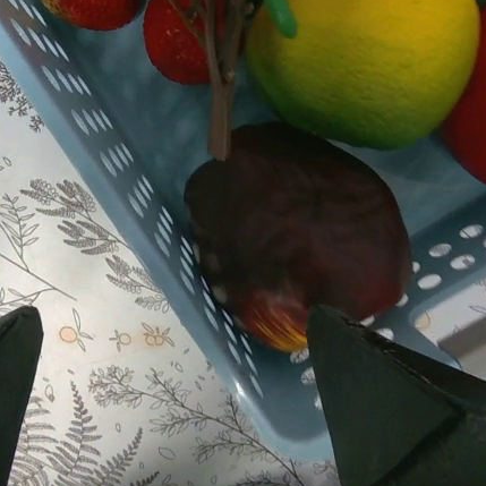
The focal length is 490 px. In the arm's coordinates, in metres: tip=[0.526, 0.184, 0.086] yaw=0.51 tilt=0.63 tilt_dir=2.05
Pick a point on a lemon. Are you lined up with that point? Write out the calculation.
Lemon: pixel (363, 82)
Where the gripper would land, going straight down: (173, 312)
Offset right in the image ≈ 0.056 m
Offset up in the image ≈ 0.068 m
Image right, in the arm's axes = (cos(yaw), sin(yaw)) = (cos(0.51), sin(0.51)) = (0.873, 0.488)
Image up, in the arm's axes = (-sin(yaw), cos(yaw)) = (-0.488, 0.873)
Move = offset right × image right + offset up × image up = 0.056 × (0.873, 0.488) + 0.068 × (-0.488, 0.873) = (0.016, 0.087) m
Target = tip + move = (0.526, 0.184) + (0.016, 0.087) = (0.542, 0.271) m
Distance to move = √(0.016² + 0.087²) = 0.088 m
Lined up (within 0.02 m)? 0.088 ≥ 0.02, so no
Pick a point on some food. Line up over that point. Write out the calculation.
Food: pixel (303, 244)
Where the gripper would land, going straight down: (173, 312)
Offset right in the image ≈ 0.042 m
Offset up in the image ≈ 0.018 m
Image right, in the arm's axes = (cos(yaw), sin(yaw)) = (cos(0.51), sin(0.51)) = (0.873, 0.488)
Image up, in the arm's axes = (-sin(yaw), cos(yaw)) = (-0.488, 0.873)
Move = offset right × image right + offset up × image up = 0.042 × (0.873, 0.488) + 0.018 × (-0.488, 0.873) = (0.028, 0.036) m
Target = tip + move = (0.526, 0.184) + (0.028, 0.036) = (0.554, 0.220) m
Distance to move = √(0.028² + 0.036²) = 0.046 m
Lined up before moving (within 0.02 m)? 0.046 ≥ 0.02, so no
